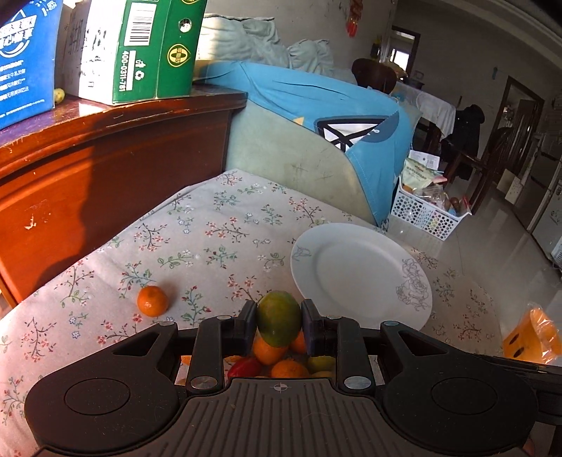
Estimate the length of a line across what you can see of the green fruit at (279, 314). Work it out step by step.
Physical span ≈ 3.0 cm
Edges: (279, 291), (279, 347)
Span in pixels = 347 - 291 = 56 px
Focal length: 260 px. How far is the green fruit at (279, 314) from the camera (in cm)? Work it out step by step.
Depth = focal length × physical span / span in pixels = 260 × 3.0 / 56 = 13.9 cm
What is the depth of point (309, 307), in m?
0.125
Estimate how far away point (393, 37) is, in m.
3.166
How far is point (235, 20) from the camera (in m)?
0.591
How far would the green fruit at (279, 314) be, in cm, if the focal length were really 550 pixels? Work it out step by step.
Depth = focal length × physical span / span in pixels = 550 × 3.0 / 56 = 29.5 cm
